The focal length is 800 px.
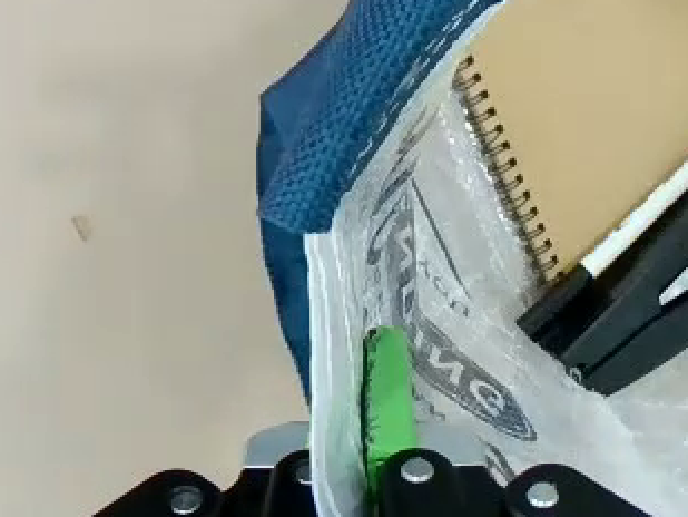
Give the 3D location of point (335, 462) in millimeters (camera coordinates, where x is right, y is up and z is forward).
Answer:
(-1, -28, 109)

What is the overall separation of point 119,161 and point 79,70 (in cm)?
4.7

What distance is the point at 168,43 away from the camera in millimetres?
356

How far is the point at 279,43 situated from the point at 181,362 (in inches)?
6.14

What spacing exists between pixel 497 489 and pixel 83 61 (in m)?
0.307

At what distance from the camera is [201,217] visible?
36.8cm

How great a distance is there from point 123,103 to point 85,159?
0.031 metres

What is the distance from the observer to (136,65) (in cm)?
35.6

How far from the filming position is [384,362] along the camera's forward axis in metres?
0.138

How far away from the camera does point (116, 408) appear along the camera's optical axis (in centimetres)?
37.7

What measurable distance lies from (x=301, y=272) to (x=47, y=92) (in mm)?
291

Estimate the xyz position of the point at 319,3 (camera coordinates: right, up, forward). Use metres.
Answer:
(-0.012, 0.117, 0.356)

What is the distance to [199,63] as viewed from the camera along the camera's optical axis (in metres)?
0.358

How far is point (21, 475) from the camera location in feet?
1.240

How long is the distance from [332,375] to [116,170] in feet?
0.909

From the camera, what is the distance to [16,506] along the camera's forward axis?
380 mm

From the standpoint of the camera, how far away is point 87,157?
0.361 meters

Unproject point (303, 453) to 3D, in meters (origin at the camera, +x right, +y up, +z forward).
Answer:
(-0.006, -0.030, 0.120)
